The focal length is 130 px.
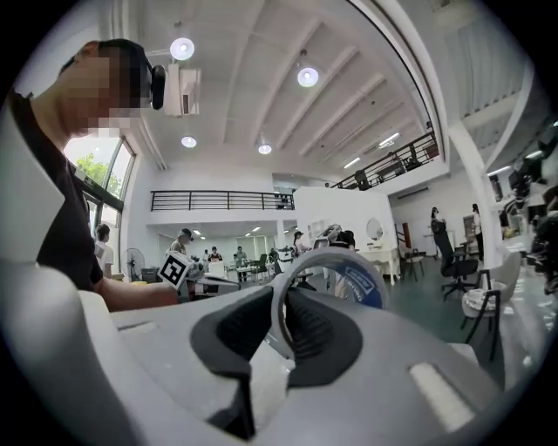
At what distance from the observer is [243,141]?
5.957m

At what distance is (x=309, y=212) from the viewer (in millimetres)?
5382

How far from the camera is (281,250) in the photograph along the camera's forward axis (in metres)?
5.083

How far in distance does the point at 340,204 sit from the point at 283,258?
9.431ft

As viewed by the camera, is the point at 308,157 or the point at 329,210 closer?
the point at 329,210

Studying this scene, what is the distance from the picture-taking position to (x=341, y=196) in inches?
154.76

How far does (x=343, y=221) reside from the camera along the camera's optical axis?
385.2 cm

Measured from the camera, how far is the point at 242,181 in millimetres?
5983

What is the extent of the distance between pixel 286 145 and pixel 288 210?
145.82 inches

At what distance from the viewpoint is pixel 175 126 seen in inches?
150.13

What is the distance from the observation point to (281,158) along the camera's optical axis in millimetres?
7033

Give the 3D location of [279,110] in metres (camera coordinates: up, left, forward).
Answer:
(4.758, -0.001, 4.547)

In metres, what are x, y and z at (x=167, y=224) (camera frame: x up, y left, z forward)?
(-0.054, 4.262, 4.149)

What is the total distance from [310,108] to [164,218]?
7369 millimetres

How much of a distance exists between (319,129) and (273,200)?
434.4 centimetres

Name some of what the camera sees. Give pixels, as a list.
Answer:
- blue-labelled band (363, 284)

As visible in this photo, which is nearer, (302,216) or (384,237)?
(384,237)
